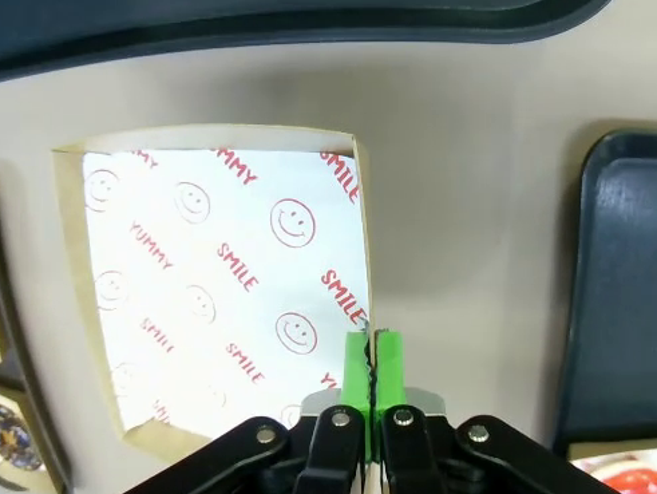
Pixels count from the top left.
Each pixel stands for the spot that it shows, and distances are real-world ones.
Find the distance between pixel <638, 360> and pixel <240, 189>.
roughly 303 millimeters
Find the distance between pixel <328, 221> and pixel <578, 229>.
roughly 180 millimeters
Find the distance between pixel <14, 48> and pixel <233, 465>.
roughly 421 millimeters
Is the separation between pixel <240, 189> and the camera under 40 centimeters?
Yes.
